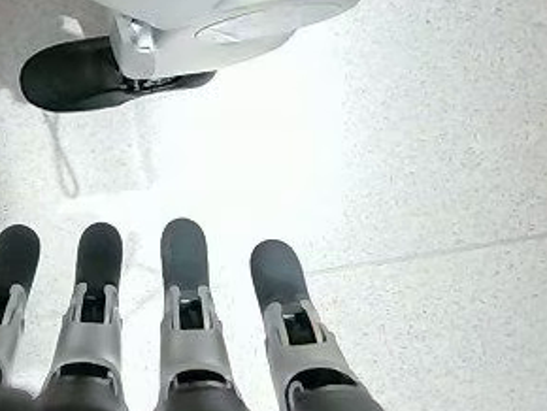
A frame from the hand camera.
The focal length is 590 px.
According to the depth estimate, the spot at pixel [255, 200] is 617 millimeters from the camera.
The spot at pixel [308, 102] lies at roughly 610 millimeters from the camera.
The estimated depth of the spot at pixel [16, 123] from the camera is 544 millimeters.
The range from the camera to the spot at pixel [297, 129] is 612 millimeters.
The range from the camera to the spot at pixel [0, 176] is 553 millimeters.
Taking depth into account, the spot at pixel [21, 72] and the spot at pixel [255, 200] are 265 millimeters apart.
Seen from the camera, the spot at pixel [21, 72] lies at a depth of 500 millimeters.
